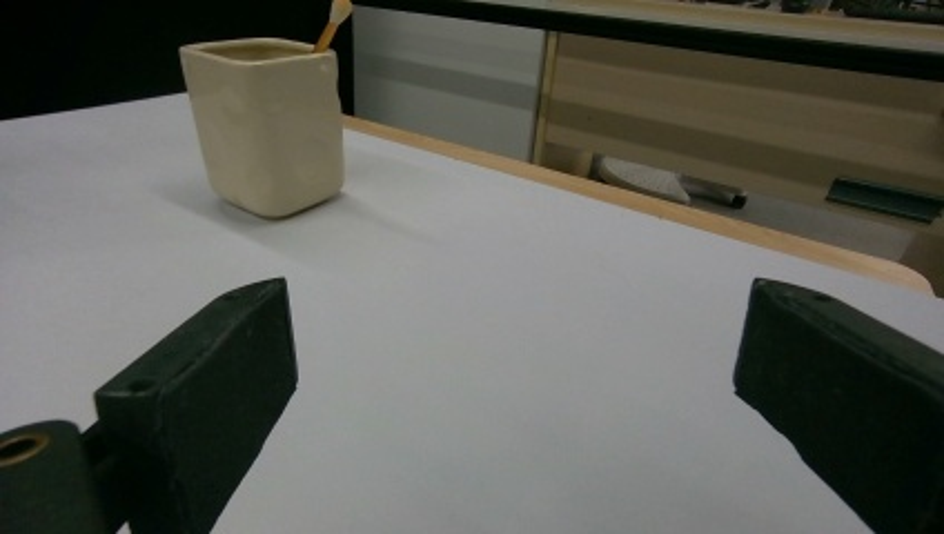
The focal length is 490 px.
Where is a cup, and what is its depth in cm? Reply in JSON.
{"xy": [261, 83], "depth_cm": 29.1}
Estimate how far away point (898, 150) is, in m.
1.074
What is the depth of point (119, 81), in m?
1.153
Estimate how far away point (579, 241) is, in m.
0.349
